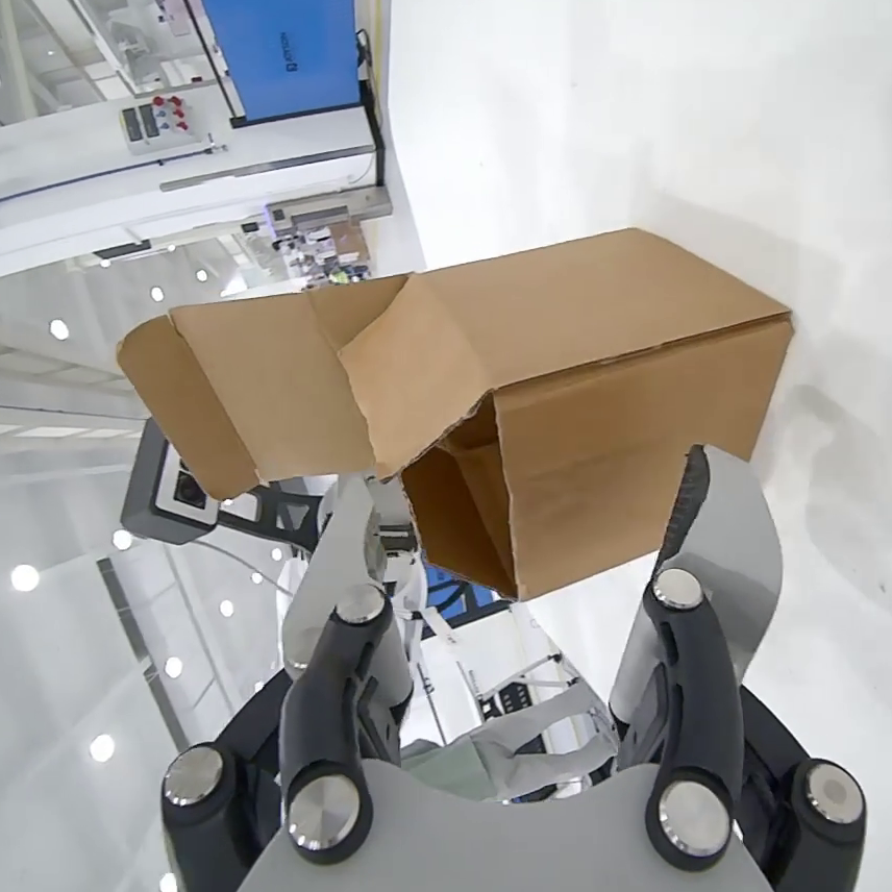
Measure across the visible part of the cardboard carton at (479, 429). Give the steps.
Real size ≈ 19.4 cm
Edge pixels: (199, 479), (775, 378)
Size in the image = √((775 - 199)² + (479 - 378)²) = 585 px
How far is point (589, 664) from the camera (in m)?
0.47
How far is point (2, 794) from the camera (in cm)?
308.9
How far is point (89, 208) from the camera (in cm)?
298.4
